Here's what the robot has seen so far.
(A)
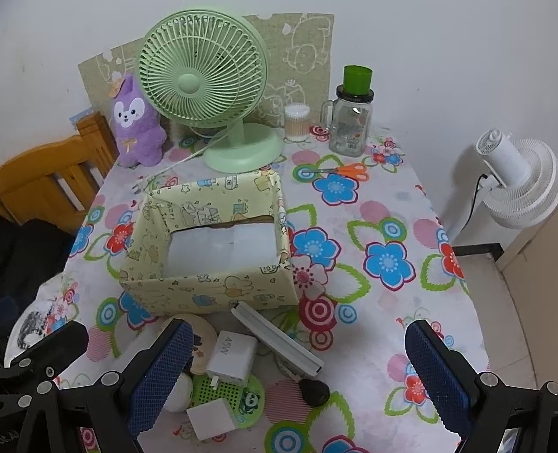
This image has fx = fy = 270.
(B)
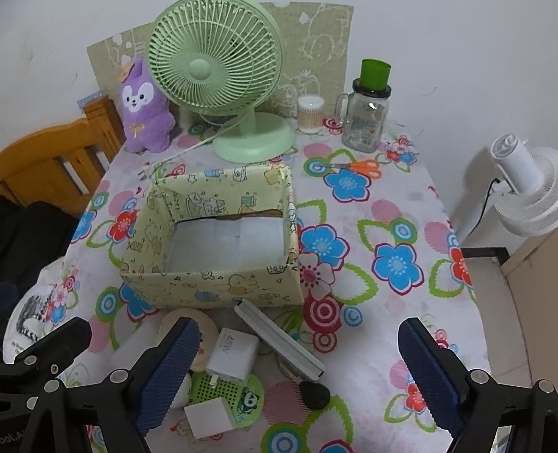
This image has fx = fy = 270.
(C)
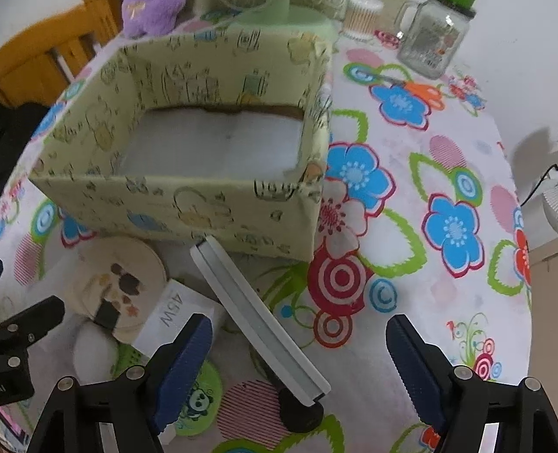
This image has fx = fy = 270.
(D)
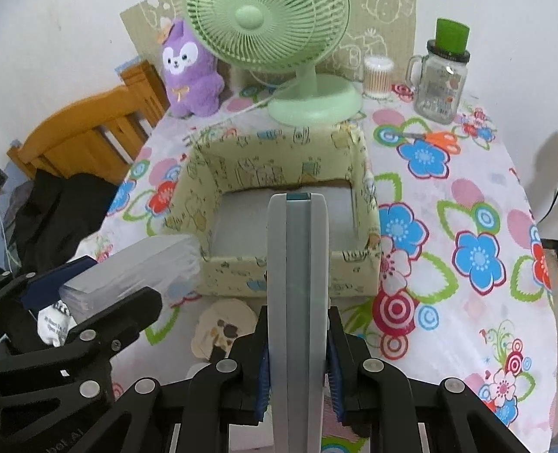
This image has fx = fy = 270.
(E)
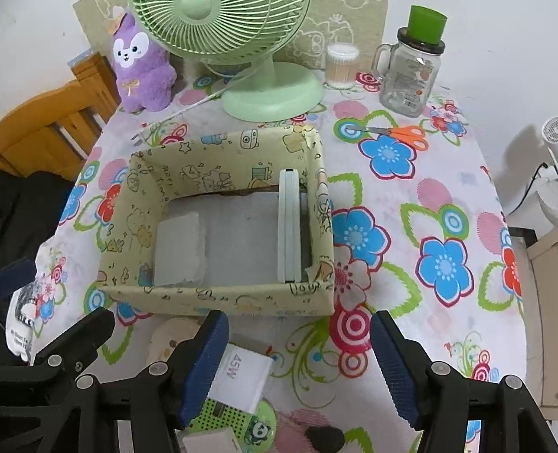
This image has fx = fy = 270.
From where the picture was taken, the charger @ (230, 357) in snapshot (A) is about 0.27 m away.
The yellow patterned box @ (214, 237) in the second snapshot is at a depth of 0.39 m.
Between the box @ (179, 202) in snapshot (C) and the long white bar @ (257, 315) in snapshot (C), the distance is 0.08 m.
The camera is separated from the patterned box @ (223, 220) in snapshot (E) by 0.30 m.
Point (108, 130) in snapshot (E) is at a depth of 0.44 m.
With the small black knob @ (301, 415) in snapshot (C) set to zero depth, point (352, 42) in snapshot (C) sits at 0.19 m.
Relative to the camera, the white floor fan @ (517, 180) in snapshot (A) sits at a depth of 0.48 m.
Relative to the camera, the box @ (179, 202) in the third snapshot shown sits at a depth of 0.13 m.
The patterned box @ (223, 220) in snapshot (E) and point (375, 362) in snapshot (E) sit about 0.23 m from each other.
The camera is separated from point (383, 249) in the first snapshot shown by 0.38 m.
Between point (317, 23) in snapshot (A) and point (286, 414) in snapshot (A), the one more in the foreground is point (286, 414) in snapshot (A).
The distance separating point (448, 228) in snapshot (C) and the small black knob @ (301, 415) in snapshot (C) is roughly 0.21 m.
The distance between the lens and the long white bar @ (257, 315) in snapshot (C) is 0.15 m.
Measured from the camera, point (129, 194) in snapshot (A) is 0.51 m away.
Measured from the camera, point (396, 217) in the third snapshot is 0.22 m away.
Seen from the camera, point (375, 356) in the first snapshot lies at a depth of 0.28 m.
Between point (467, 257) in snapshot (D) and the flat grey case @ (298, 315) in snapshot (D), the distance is 0.28 m.
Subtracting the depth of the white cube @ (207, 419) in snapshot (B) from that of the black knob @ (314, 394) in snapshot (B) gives 0.03 m.
